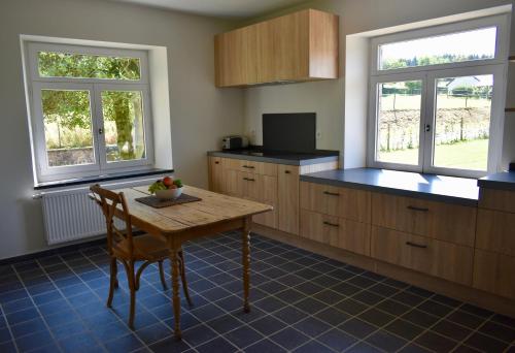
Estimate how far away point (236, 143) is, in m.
4.906
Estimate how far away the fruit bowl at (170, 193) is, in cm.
265.8
